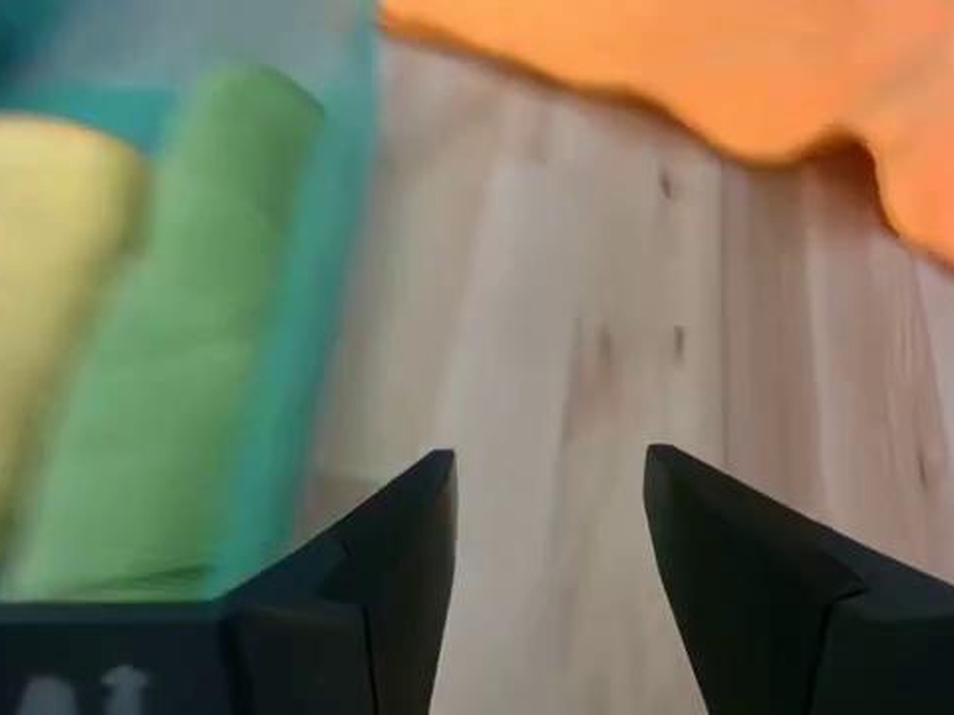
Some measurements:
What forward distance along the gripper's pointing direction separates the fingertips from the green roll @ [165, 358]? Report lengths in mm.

56 mm.

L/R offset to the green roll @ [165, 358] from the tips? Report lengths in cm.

Left by 9.2 cm.

